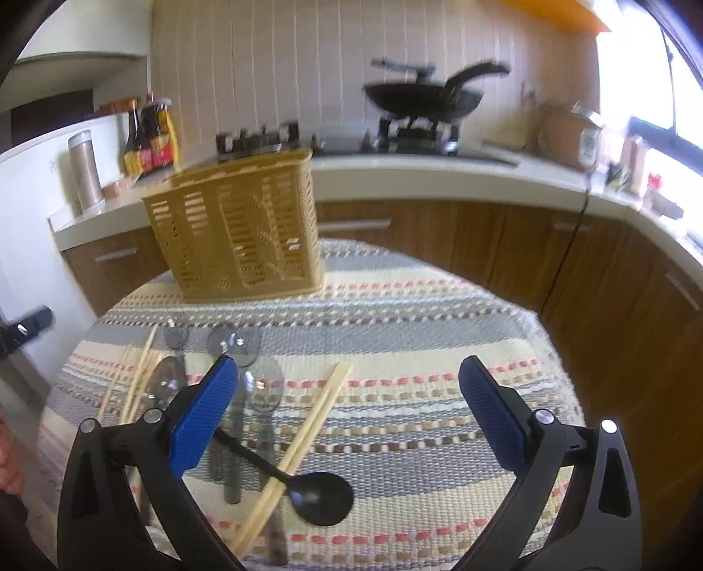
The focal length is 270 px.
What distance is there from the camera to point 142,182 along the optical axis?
1.765 ft

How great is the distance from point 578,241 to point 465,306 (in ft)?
1.480

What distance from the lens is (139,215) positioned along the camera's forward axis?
0.358 m

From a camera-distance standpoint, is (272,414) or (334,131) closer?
(272,414)

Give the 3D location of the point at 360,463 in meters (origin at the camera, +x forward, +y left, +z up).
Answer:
(0.162, -0.007, -0.126)

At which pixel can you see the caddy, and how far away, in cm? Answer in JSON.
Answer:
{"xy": [237, 229], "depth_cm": 24.5}

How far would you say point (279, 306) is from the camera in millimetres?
295

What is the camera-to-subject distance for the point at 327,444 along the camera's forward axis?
0.573ft

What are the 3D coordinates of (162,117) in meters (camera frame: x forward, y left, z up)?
(0.628, 0.651, 0.585)

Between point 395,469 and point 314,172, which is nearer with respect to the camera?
point 395,469

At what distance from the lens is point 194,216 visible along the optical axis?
0.753ft

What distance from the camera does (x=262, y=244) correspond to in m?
0.260

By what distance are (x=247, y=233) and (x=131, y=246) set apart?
369 mm

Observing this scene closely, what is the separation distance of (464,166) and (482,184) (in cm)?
5.2

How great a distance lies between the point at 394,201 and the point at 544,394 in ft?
1.101

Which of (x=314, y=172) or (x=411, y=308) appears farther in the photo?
(x=314, y=172)

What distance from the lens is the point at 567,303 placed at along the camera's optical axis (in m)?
0.572

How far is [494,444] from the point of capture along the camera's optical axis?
0.071 meters

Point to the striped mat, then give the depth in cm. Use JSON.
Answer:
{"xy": [418, 334], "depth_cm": 25.4}
